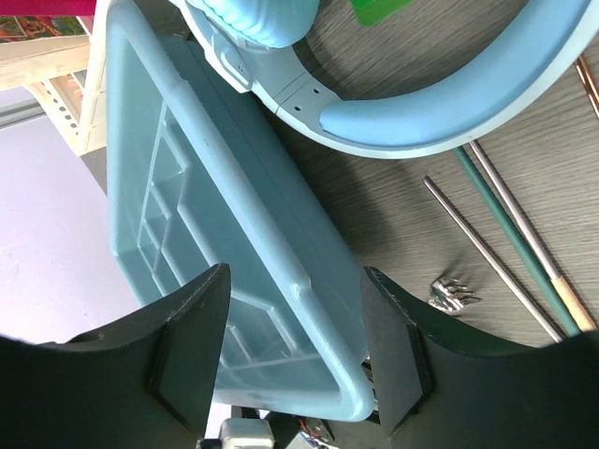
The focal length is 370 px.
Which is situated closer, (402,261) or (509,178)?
(509,178)

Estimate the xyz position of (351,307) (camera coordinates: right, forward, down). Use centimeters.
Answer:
(3.2, 23.1, 5.2)

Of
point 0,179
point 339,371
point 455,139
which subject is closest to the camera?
point 455,139

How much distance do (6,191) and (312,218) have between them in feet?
2.500

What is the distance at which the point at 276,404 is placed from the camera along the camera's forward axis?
250mm

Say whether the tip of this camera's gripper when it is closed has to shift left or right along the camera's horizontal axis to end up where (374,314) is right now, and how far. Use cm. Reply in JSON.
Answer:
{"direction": "right", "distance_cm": 2.6}

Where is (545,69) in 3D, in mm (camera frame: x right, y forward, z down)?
(89, 131, -56)

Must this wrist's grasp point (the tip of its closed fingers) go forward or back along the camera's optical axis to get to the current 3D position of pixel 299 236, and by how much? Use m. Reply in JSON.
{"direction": "forward", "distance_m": 0.086}

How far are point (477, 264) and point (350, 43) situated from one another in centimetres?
16.6

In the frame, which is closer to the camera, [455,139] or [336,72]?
[455,139]

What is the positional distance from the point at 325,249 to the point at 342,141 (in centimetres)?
7.3

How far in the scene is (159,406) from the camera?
7.4cm

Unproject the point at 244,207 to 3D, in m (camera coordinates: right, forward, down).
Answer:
(-0.030, 0.198, -0.009)

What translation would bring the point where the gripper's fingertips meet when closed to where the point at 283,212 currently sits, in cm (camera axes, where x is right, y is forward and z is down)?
(-0.9, 8.6, -2.5)

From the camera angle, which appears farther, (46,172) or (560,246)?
(46,172)

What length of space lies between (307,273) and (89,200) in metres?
0.752

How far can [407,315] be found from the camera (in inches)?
3.49

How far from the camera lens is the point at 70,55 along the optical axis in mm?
283

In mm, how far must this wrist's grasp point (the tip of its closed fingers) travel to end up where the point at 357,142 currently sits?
91

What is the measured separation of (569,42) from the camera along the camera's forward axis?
122 millimetres

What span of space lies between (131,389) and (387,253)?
0.258 metres

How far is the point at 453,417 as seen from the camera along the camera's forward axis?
0.205 ft

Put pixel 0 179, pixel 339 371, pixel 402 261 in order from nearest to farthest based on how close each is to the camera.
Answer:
pixel 339 371 → pixel 402 261 → pixel 0 179

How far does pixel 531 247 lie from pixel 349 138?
124mm

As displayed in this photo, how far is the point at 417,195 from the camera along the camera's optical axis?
25.1 cm

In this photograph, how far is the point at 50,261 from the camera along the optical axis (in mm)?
747

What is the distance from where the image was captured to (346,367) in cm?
19.6
